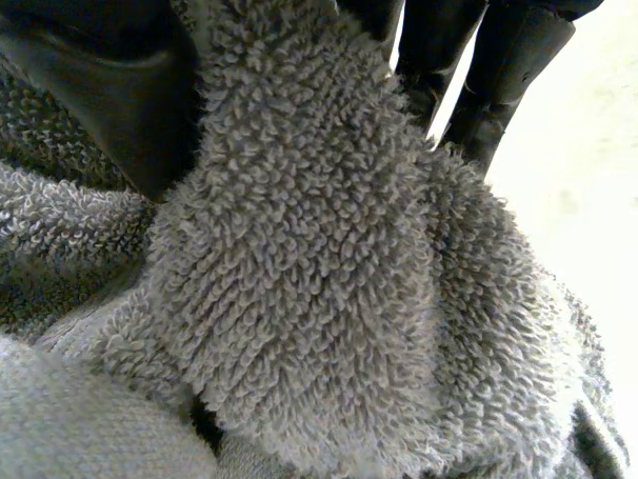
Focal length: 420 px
Point (610,307) is at a depth of 23.4 in.
Point (615,47) lies at roughly 22.2 in from the camera.
The scene depth at point (489,173) is 27.0 in.
The Euclidean distance from point (523,176) to point (489,173) measures 2.1 in.
Along the camera's viewing axis, point (565,124) is 24.0 in out.
The camera is separated from point (626,267) by 22.8 in.
The vector from point (610,307) to point (613,43) has a length of 14.4 in.
In camera coordinates, point (613,43) has a depth of 22.2 in.
